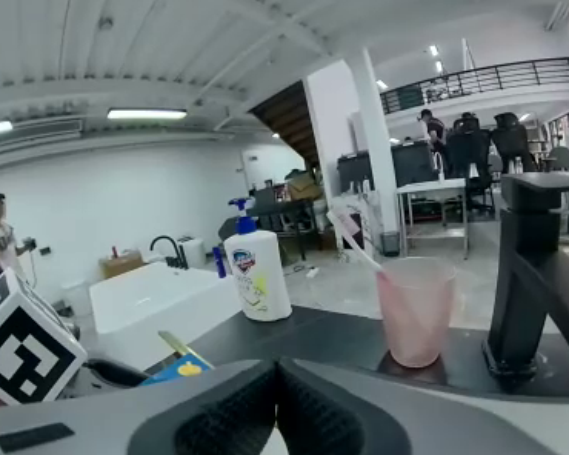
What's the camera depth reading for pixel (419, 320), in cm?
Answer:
19.0cm
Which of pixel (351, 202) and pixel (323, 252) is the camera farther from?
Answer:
Pixel (323, 252)
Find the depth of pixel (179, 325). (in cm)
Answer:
113.5cm
